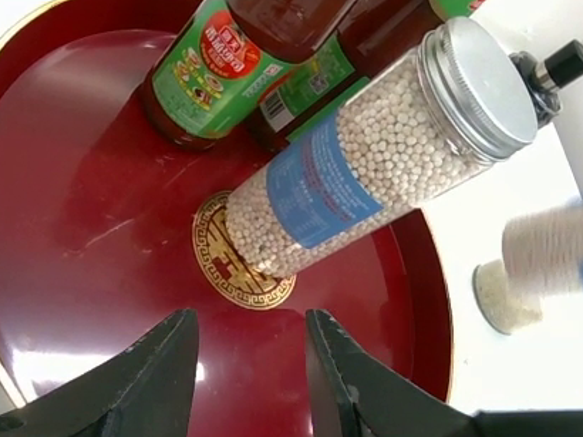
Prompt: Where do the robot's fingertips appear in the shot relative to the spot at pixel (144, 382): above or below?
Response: Above.

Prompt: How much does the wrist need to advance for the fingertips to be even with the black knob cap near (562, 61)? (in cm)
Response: ~26.7 centimeters.

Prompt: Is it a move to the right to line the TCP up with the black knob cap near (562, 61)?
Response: Yes.

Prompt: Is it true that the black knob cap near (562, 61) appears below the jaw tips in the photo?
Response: No.

